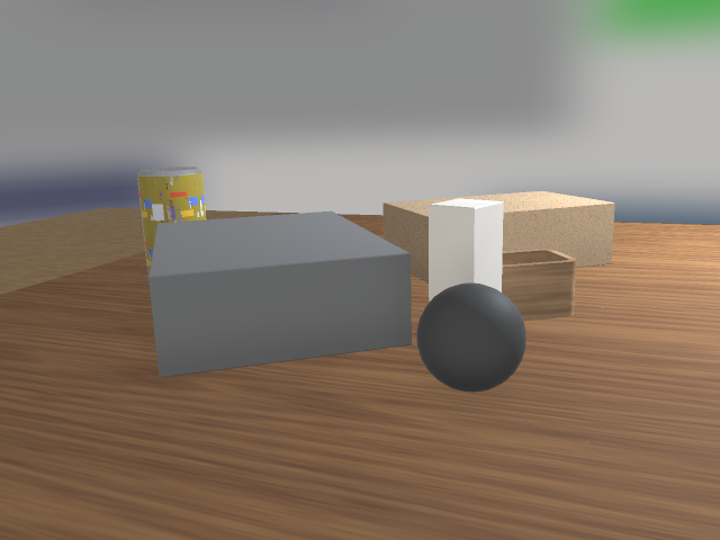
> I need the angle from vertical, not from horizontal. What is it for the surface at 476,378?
28 deg
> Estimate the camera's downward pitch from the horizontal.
13 deg
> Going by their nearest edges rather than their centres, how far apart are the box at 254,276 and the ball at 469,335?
5 cm
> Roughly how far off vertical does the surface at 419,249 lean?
0 deg
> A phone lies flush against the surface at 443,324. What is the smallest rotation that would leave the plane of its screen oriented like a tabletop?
62 deg
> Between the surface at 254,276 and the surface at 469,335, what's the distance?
16 cm
